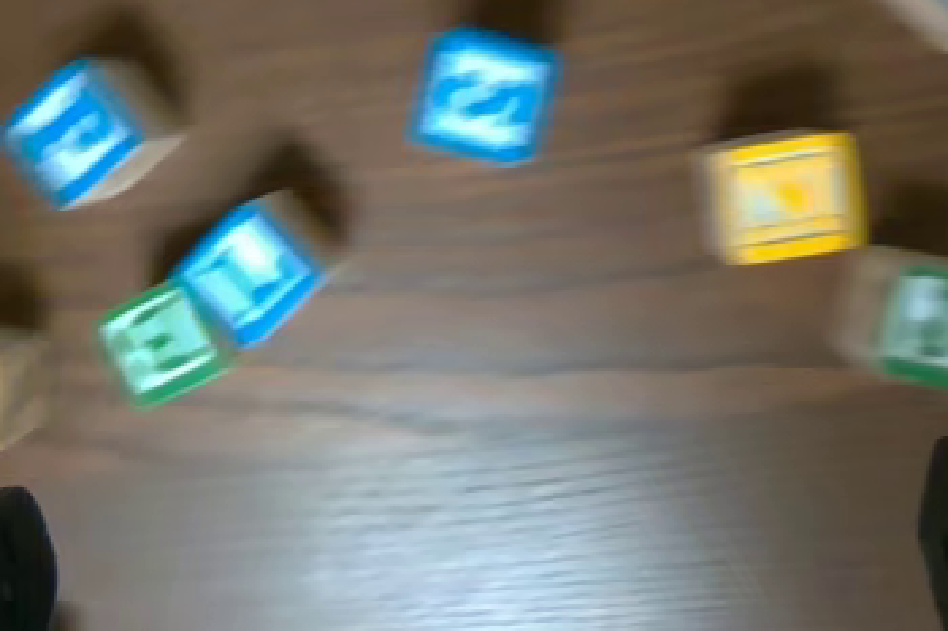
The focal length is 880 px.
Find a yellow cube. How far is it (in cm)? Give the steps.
Pixel: (781, 180)
Edge pixels: (774, 136), (791, 257)
Apparent size = √((791 − 774)² + (257 − 136)²) = 122 px
Physical size ≈ 3.1 cm
Depth = focal length × physical size / apparent size = 880 × 3.1 / 122 = 22.4 cm
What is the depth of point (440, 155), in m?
0.263
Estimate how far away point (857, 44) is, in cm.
24.6
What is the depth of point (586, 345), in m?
0.266
